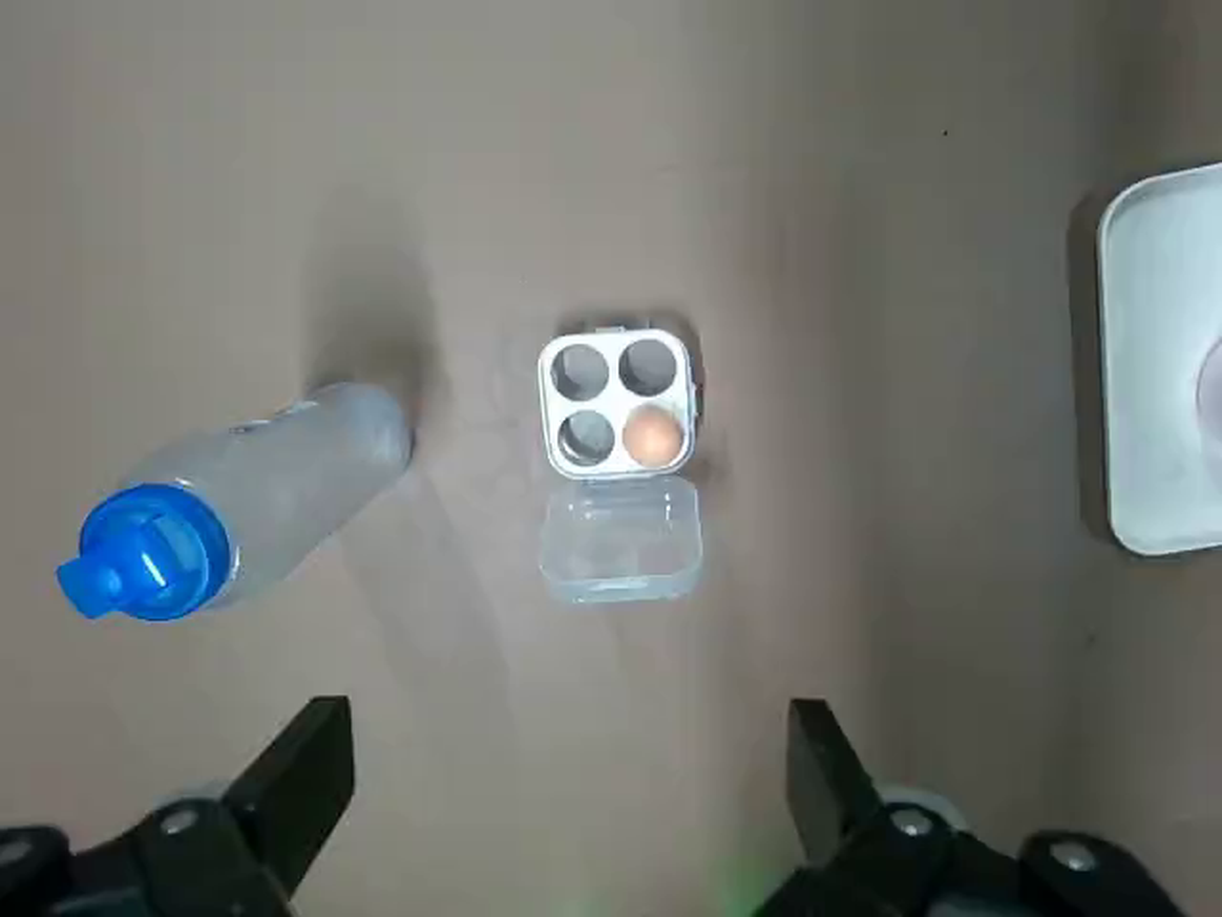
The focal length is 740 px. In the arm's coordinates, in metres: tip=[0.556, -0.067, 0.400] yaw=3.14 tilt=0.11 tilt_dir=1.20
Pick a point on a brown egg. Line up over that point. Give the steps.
Brown egg: at (652, 430)
Where the gripper would land: (633, 419)
Error right in the image ≈ 0.013 m
Error up in the image ≈ -0.007 m
Image right, in the arm's axes = (cos(yaw), sin(yaw)) = (cos(3.14), sin(3.14)) = (-1.000, 0.002)
Image up, in the arm's axes = (-sin(yaw), cos(yaw)) = (-0.002, -1.000)
Move = error right × image right + error up × image up = 0.013 × (-1.000, 0.002) + (-0.007) × (-0.002, -1.000) = (-0.013, 0.007) m
Target = tip + move = (0.556, -0.067) + (-0.013, 0.007) = (0.543, -0.060) m
Distance to move = √((-0.013)² + 0.007²) = 0.015 m
Already lined up (within 0.02 m)? 0.015 < 0.02, so yes
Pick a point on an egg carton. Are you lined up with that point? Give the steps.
Egg carton: at (600, 373)
Where the gripper would land: (633, 419)
Error right in the image ≈ -0.024 m
Error up in the image ≈ 0.030 m
Image right, in the arm's axes = (cos(yaw), sin(yaw)) = (cos(3.14), sin(3.14)) = (-1.000, 0.002)
Image up, in the arm's axes = (-sin(yaw), cos(yaw)) = (-0.002, -1.000)
Move = error right × image right + error up × image up = -0.024 × (-1.000, 0.002) + 0.030 × (-0.002, -1.000) = (0.024, -0.030) m
Target = tip + move = (0.556, -0.067) + (0.024, -0.030) = (0.580, -0.097) m
Distance to move = √(0.024² + (-0.030)²) = 0.038 m
Lined up (within 0.02 m)? 0.038 ≥ 0.02, so no
